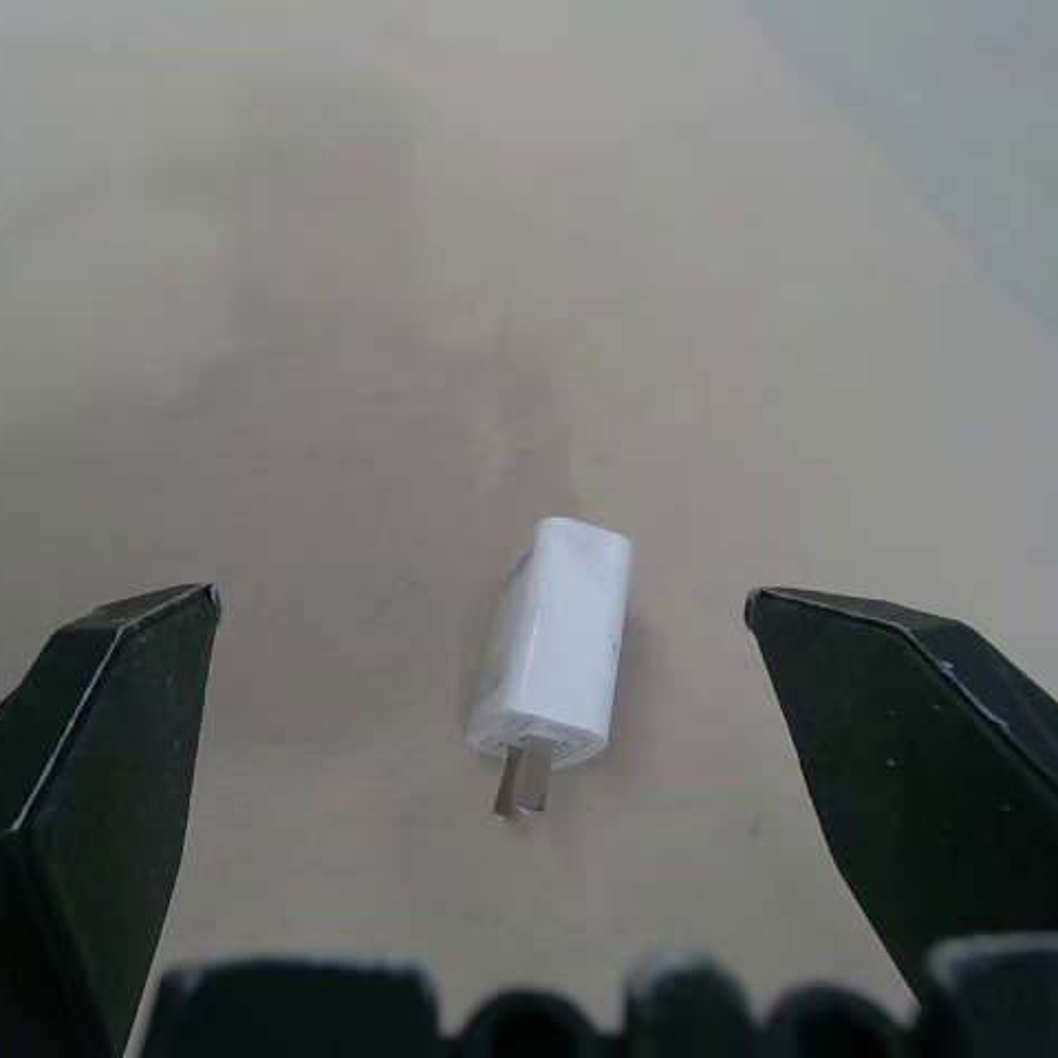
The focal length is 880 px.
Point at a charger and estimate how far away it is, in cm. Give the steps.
Pixel: (552, 642)
Edge pixels: (520, 809), (585, 525)
Size in pixels = sqrt((585 - 520)^2 + (809 - 525)^2) = 291 px
Physical size ≈ 5.7 cm
Distance from the camera = focal length * physical size / size in pixels = 880 * 5.7 / 291 = 17.2 cm
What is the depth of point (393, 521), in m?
0.199
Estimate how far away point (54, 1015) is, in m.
0.063
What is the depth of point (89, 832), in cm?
6.5
